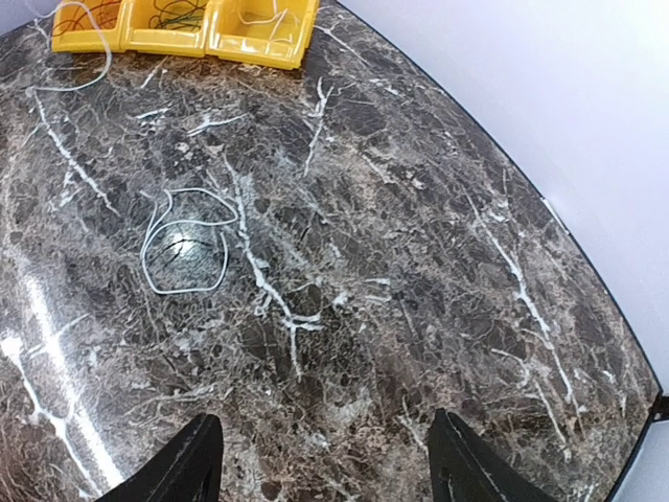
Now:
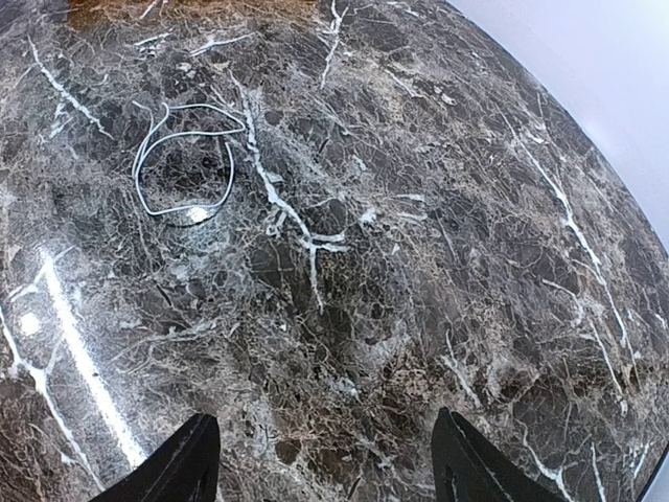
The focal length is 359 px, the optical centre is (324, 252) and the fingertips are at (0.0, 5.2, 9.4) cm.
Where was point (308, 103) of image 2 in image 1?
[292, 191]
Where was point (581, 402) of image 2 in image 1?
[524, 451]
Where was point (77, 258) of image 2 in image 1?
[92, 325]
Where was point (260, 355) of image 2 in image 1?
[249, 414]
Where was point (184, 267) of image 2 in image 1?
[186, 339]
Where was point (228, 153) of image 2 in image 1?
[222, 239]
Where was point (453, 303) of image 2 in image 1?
[409, 373]
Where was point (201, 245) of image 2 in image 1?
[200, 321]
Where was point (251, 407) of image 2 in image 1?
[242, 455]
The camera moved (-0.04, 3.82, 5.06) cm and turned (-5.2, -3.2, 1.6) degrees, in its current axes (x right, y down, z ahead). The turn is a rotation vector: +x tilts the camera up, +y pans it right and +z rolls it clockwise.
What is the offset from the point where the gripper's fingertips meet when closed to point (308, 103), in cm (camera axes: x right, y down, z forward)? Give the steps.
In image 1: (292, 191)
Lens distortion: too large to triangulate
Depth ≈ 29.1 cm
Right of the camera ≈ -1.4 cm
Down from the camera ≈ -12.8 cm
Offset = (right, down, depth) - fingertips = (-1.4, -12.8, 29.1) - (0.0, 5.2, 9.4) = (-1.4, -18.0, 19.7) cm
Between the fingers? no
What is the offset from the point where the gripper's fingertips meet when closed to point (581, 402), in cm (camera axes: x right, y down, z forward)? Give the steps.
In image 1: (524, 451)
Lens distortion: too large to triangulate
Depth ≈ 23.0 cm
Right of the camera ≈ 21.6 cm
Down from the camera ≈ 12.6 cm
Offset = (right, down, depth) - fingertips = (21.6, 12.6, 23.0) - (0.0, 5.2, 9.4) = (21.6, 7.4, 13.6) cm
Between the fingers? no
